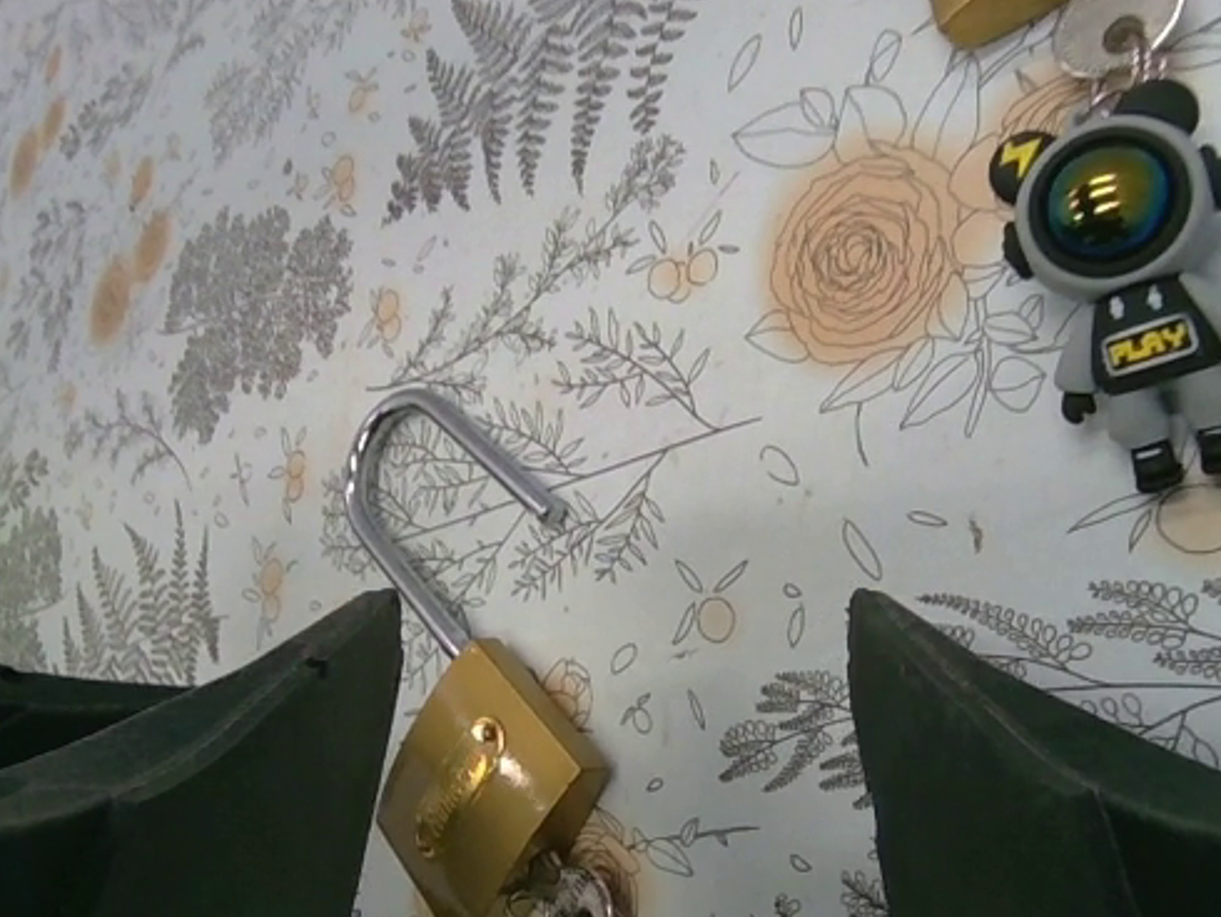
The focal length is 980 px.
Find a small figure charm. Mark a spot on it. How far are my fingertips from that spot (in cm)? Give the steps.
Where the fingertips would meet: at (622, 618), depth ≈ 14.9 cm
Small figure charm: at (1115, 200), depth ≈ 13.8 cm
Ahead = object depth - fingertip depth = 13.8 - 14.9 = -1.1 cm
Right of the fingertips ≈ 7.0 cm
Down from the fingertips ≈ -6.1 cm
Total distance = √(ahead² + right² + down²) = √((-1.1)² + 7.0² + (-6.1)²) = 9.3 cm
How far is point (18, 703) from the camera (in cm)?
22.7
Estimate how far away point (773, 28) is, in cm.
20.9
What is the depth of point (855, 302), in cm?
18.7
